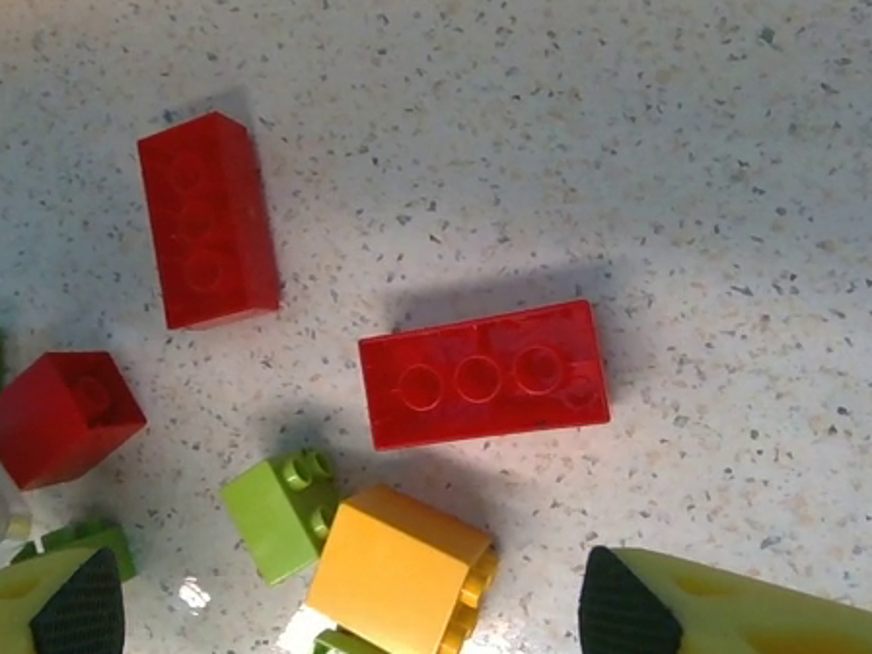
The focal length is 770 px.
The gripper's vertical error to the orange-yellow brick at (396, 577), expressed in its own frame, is 3.2 inches down.
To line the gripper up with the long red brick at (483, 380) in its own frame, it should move 1.4 inches to the right and 1.4 inches down.
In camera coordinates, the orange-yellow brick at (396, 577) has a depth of 7.9 inches.
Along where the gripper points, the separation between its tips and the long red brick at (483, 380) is 4.2 inches.
